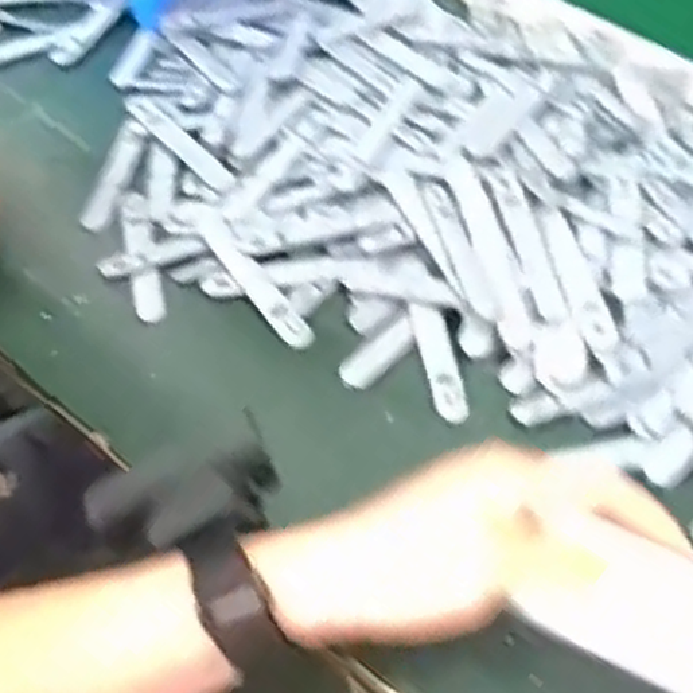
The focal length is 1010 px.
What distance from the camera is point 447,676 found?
427 mm

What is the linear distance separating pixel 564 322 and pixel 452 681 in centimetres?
18.4

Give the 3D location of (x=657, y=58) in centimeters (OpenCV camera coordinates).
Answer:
(19.6, -18.3, 67.4)

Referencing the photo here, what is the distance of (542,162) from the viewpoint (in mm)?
578

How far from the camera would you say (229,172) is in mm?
582

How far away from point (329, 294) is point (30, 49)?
0.284m

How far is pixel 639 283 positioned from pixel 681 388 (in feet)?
0.192

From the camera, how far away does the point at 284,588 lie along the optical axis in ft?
1.119

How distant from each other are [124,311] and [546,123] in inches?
10.45

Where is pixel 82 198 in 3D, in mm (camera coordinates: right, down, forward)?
(-153, -86, 570)

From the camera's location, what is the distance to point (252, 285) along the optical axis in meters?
0.529

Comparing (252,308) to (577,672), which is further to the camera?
(252,308)

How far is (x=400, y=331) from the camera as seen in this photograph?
1.711 feet

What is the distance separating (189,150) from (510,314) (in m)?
0.215

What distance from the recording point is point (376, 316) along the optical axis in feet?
1.726

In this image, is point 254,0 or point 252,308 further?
point 254,0

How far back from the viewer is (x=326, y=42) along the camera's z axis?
65.5cm

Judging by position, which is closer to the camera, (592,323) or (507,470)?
(507,470)

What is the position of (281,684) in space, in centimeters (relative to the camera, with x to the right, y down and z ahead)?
(-7.7, 39.8, 117.5)

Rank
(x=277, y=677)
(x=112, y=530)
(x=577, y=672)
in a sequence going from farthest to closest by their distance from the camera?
(x=277, y=677) → (x=577, y=672) → (x=112, y=530)

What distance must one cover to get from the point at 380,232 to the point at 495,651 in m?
0.228

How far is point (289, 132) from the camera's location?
592 millimetres

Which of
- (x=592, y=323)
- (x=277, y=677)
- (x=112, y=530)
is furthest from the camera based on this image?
(x=277, y=677)
